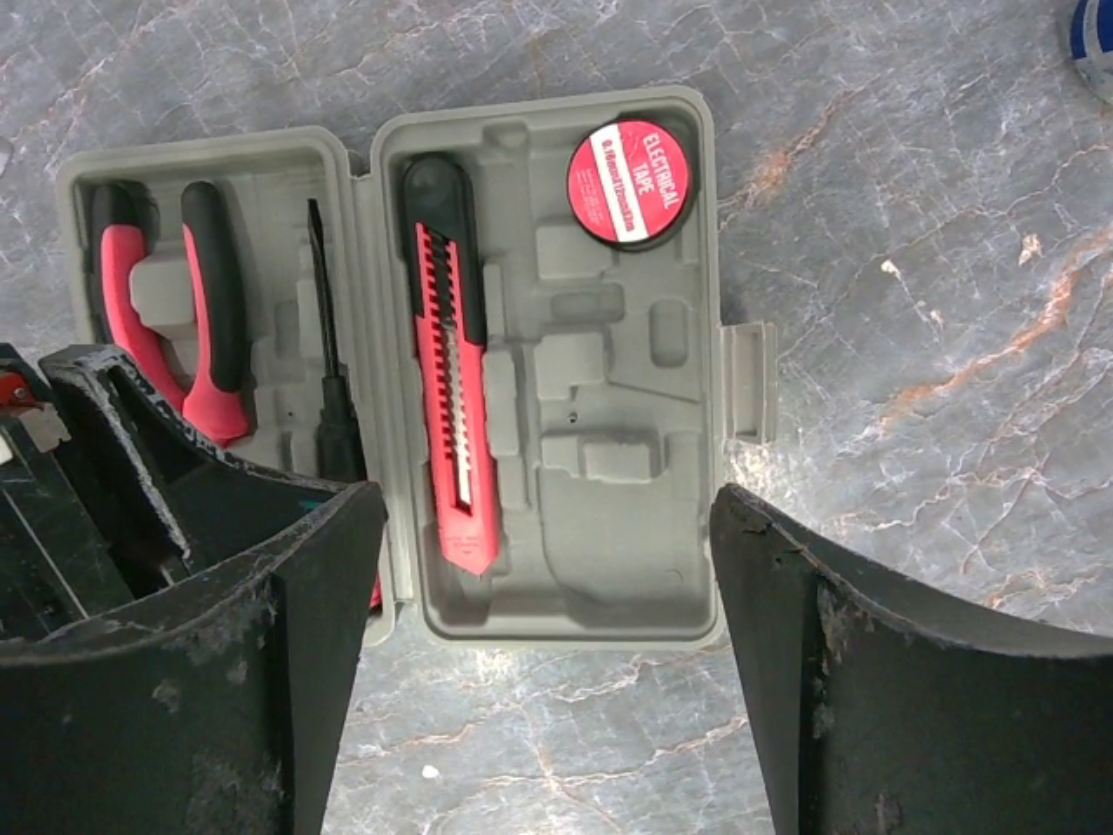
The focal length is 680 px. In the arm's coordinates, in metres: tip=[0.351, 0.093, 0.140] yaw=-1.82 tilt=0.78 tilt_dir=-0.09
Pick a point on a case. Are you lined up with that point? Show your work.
Case: at (619, 387)
Going straight down, the gripper lands at: (589, 433)
Error right in the image ≈ 0.011 m
Error up in the image ≈ 0.017 m
Image right, in the arm's axes = (cos(yaw), sin(yaw)) = (cos(-1.82), sin(-1.82)) = (-0.247, -0.969)
Image up, in the arm's axes = (-sin(yaw), cos(yaw)) = (0.969, -0.247)
Move = error right * image right + error up * image up = 0.011 * (-0.247, -0.969) + 0.017 * (0.969, -0.247) = (0.014, -0.015) m
Goal = tip + move = (0.351, 0.093) + (0.014, -0.015) = (0.365, 0.078) m
Length of the move = sqrt(0.014^2 + (-0.015)^2) = 0.021 m
Lined up (within 0.02 m)? 0.021 >= 0.02, so no
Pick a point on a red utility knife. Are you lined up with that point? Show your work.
Red utility knife: at (442, 253)
Going straight down, the gripper lands at: (589, 433)
Error right in the image ≈ -0.053 m
Error up in the image ≈ 0.067 m
Image right, in the arm's axes = (cos(yaw), sin(yaw)) = (cos(-1.82), sin(-1.82)) = (-0.247, -0.969)
Image up, in the arm's axes = (-sin(yaw), cos(yaw)) = (0.969, -0.247)
Move = error right * image right + error up * image up = -0.053 * (-0.247, -0.969) + 0.067 * (0.969, -0.247) = (0.078, 0.035) m
Goal = tip + move = (0.351, 0.093) + (0.078, 0.035) = (0.429, 0.128) m
Length of the move = sqrt(0.078^2 + 0.035^2) = 0.085 m
Lined up (within 0.02 m)? 0.085 >= 0.02, so no
